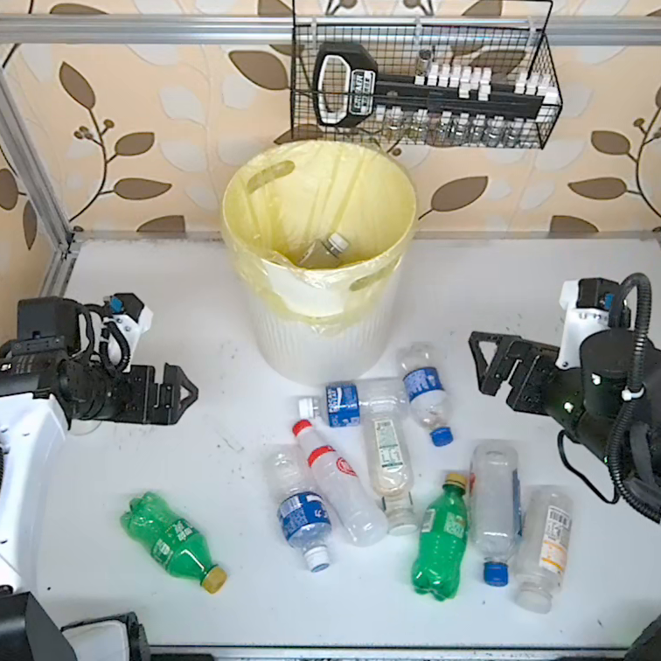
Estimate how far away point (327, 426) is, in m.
0.947
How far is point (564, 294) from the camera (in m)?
0.637
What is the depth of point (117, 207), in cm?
121.0
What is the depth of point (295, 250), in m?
1.064
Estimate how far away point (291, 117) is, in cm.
85.5
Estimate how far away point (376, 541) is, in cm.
85.0
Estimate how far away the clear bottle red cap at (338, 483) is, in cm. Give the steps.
Physical size ≈ 20.7 cm
Opposite edges: (305, 419), (372, 547)
Size in pixels = √((372 − 305)² + (547 − 419)²) = 144 px
Focal length ≈ 640 px
Depth = focal length × physical size ÷ size in pixels = 640 × 20.7 ÷ 144 = 92.0 cm
